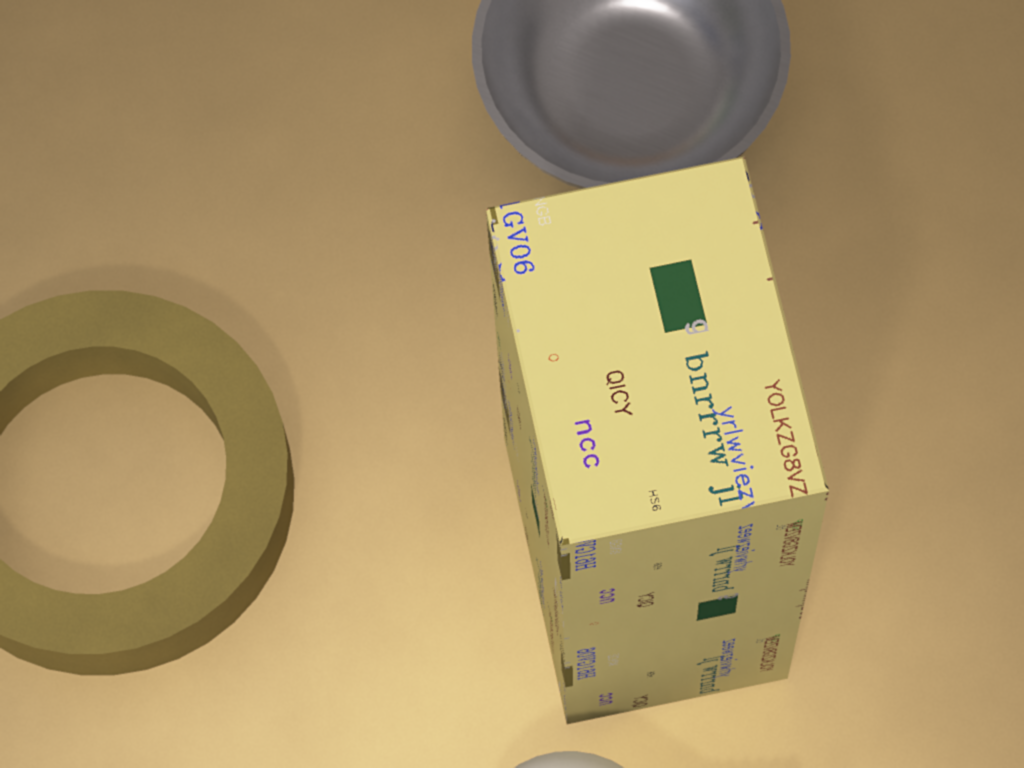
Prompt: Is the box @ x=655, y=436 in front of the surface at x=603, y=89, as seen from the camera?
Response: yes

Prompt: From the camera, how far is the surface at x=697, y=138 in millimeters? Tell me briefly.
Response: The surface at x=697, y=138 sits about 998 millimeters away.

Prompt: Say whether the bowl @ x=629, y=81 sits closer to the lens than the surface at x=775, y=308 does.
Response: no

